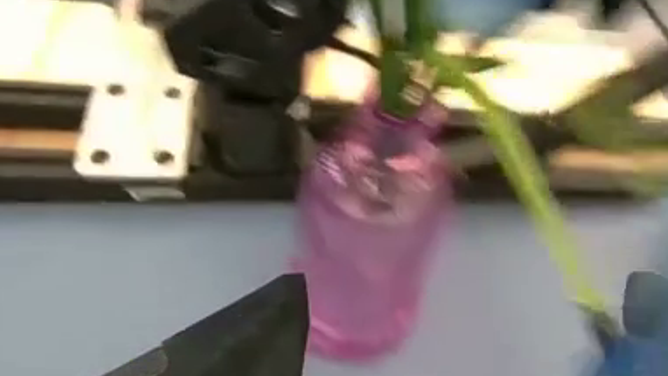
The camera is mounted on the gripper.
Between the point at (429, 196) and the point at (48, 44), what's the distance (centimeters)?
29.1 cm
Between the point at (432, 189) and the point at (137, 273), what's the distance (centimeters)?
15.2 cm
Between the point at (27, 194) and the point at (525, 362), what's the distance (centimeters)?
26.1 cm
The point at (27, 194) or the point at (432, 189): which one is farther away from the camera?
The point at (27, 194)
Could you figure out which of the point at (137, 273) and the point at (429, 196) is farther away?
The point at (137, 273)
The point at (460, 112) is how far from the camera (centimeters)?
36.6 cm
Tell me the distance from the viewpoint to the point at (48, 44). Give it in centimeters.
38.8 cm
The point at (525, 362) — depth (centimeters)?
27.4 cm
